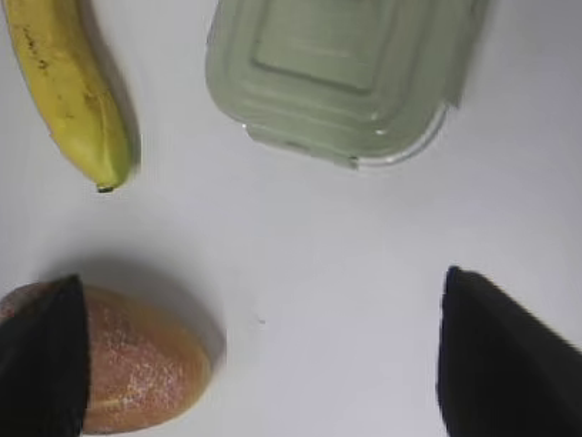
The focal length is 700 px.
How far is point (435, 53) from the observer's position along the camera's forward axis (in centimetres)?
27.3

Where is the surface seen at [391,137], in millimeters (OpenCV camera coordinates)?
(40, -32, 276)

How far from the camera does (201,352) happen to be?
33.2cm

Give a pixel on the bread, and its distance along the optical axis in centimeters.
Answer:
(144, 366), 30.7 centimeters

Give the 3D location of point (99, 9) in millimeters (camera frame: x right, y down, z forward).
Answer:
(-107, -117, 383)

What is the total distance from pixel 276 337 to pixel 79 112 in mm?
147

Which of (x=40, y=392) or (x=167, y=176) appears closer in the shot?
(x=40, y=392)

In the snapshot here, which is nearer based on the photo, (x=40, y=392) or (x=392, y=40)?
(x=40, y=392)

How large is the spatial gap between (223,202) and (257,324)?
0.064 m

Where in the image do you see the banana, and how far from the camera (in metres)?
[59, 32], 0.347 metres

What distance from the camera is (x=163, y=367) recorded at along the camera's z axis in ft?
1.018

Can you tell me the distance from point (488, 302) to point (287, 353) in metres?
0.244

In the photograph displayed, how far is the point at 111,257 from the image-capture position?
376 millimetres

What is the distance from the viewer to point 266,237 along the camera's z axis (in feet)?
1.144

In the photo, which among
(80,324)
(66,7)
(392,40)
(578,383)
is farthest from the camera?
(66,7)

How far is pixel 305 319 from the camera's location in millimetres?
341

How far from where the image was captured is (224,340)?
354 mm

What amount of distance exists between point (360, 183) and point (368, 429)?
11.3cm

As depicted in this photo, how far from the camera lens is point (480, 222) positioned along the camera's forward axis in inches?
12.49
